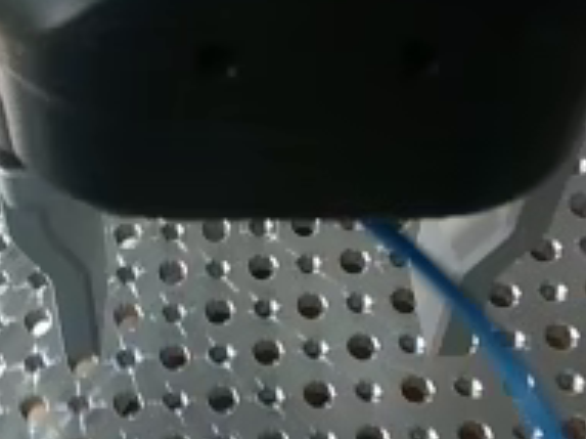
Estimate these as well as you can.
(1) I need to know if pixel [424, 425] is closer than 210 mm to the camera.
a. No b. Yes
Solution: a. No
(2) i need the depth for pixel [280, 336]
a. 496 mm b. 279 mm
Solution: b. 279 mm
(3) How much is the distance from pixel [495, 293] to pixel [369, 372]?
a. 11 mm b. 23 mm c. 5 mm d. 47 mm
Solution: d. 47 mm
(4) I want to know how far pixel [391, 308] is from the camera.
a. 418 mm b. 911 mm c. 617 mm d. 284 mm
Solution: d. 284 mm
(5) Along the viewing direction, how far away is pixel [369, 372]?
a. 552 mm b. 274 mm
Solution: b. 274 mm
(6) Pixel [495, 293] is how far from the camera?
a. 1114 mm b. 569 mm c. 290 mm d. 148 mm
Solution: c. 290 mm
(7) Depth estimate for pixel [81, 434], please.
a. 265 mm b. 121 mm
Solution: a. 265 mm
